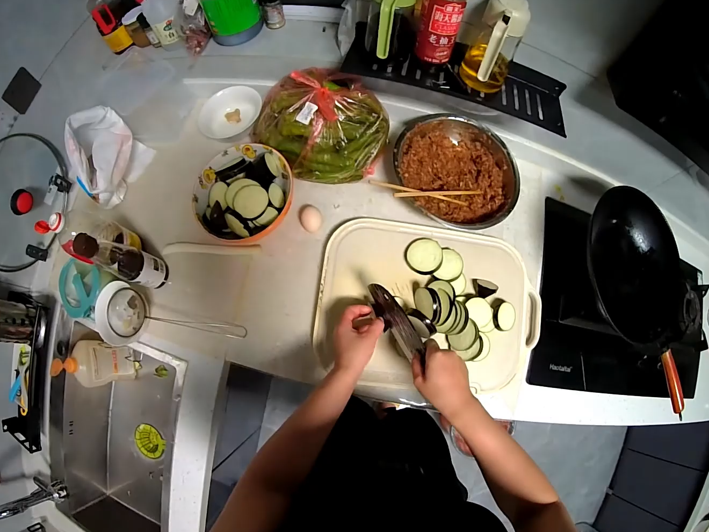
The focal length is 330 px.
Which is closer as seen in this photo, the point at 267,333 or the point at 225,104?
the point at 267,333

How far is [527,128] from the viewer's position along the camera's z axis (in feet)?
2.03

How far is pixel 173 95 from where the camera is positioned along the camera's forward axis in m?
0.65

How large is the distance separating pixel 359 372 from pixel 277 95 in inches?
21.54

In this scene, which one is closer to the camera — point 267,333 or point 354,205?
point 267,333

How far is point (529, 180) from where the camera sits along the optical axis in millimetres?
707

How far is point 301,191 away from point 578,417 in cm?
81.7

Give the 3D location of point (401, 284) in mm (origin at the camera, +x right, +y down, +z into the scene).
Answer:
(88, 35, 619)

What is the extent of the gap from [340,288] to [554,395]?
52.5cm

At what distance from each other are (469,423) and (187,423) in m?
0.56

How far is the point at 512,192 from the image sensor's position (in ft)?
2.03

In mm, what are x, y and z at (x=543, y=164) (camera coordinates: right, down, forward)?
(476, -260, 708)

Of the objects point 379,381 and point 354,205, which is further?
point 354,205

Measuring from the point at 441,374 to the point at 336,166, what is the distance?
41.3cm

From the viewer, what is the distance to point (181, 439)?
0.57 m

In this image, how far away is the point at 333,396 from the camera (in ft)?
1.47

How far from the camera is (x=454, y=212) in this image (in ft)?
2.12

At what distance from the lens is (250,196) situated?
1.877 ft

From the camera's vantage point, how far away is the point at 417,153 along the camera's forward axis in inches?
26.11

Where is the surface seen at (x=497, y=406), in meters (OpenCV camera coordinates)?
(0.282, 0.275, 0.567)

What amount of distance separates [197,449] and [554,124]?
935 mm
